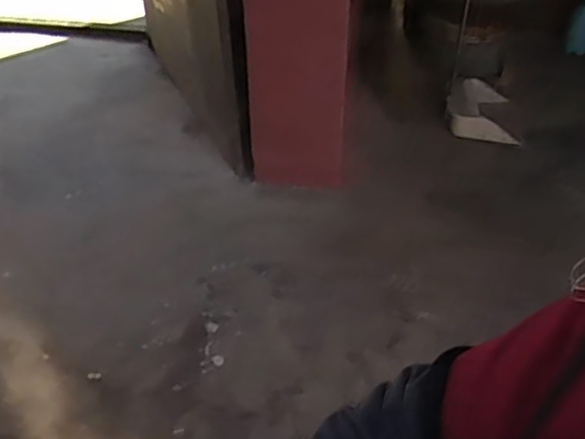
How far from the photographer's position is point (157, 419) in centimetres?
155.6

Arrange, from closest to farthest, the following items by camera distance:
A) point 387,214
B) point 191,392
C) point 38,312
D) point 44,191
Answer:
point 191,392, point 38,312, point 387,214, point 44,191

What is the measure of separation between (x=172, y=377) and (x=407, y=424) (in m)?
1.317

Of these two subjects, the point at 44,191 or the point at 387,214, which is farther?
the point at 44,191

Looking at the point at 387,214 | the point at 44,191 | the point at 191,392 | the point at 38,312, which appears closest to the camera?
the point at 191,392

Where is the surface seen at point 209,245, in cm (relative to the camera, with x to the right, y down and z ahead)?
(-23.1, 7.3, 190.4)

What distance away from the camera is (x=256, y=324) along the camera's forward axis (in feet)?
5.683

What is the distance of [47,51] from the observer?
8.540 feet

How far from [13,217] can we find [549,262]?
153.4 centimetres

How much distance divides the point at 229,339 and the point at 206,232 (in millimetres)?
364

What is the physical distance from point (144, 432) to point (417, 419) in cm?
124.6

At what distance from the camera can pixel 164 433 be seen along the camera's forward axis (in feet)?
4.947

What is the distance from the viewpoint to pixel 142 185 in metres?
2.011

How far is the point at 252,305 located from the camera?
177.4cm

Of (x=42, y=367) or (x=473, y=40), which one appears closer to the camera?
(x=42, y=367)

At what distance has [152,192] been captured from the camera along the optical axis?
6.562 feet

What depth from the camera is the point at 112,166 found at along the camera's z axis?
2069 millimetres

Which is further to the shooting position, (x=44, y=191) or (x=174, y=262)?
(x=44, y=191)

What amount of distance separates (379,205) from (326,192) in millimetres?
164

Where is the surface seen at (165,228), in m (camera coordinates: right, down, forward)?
(-0.358, 0.026, 1.938)

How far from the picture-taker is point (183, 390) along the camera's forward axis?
5.224ft

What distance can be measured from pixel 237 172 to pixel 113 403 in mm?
851

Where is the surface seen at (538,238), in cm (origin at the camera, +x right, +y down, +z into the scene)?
(73.4, 5.8, 200.9)
